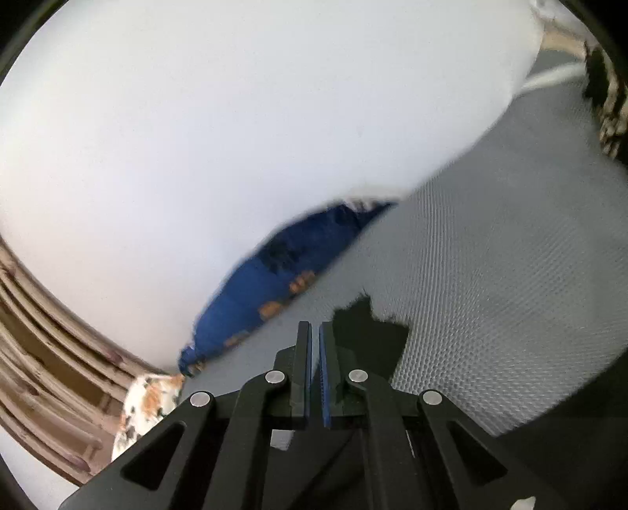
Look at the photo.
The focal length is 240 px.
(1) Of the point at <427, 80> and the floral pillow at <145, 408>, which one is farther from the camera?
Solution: the floral pillow at <145, 408>
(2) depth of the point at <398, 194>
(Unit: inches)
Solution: 16.6 in
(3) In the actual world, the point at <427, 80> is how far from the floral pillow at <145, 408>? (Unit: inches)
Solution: 54.9 in
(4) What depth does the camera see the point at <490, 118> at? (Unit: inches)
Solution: 11.6 in
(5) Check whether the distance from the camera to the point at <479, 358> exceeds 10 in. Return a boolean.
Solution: false
